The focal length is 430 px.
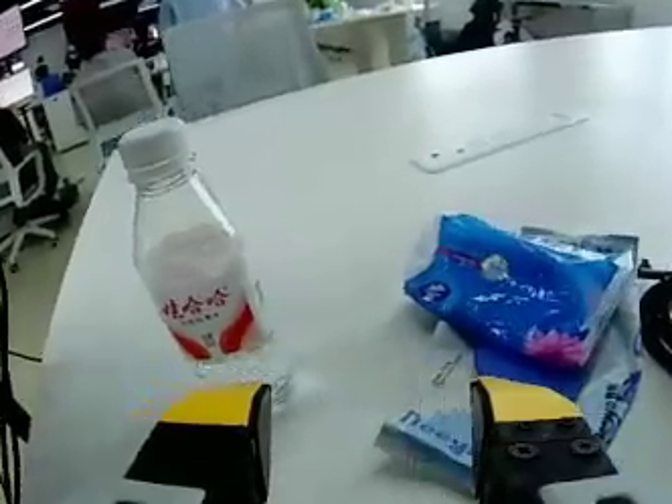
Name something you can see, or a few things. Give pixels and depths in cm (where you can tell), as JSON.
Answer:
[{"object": "water bottle", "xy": [191, 278]}, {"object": "blue tissue packs", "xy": [515, 294], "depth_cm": 25.3}]

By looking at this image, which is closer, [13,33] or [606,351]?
[606,351]

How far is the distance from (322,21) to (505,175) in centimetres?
322.9

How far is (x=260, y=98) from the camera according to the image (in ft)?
3.80

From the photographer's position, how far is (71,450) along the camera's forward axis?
9.25 inches

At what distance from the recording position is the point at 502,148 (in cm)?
49.6

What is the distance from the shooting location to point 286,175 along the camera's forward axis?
21.68 inches

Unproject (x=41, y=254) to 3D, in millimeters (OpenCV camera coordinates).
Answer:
(-1954, 70, 2358)

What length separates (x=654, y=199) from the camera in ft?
1.12

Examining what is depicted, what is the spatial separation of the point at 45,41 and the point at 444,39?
5.24 meters

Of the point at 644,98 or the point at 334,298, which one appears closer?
the point at 334,298

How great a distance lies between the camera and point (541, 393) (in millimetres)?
91

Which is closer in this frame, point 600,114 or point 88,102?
point 600,114

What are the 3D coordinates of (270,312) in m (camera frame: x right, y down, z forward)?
(-0.051, 0.048, 0.331)

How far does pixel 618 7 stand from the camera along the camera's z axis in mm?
1857

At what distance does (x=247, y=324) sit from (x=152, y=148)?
94mm

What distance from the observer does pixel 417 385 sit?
0.24 m

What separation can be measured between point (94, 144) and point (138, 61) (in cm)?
52.6
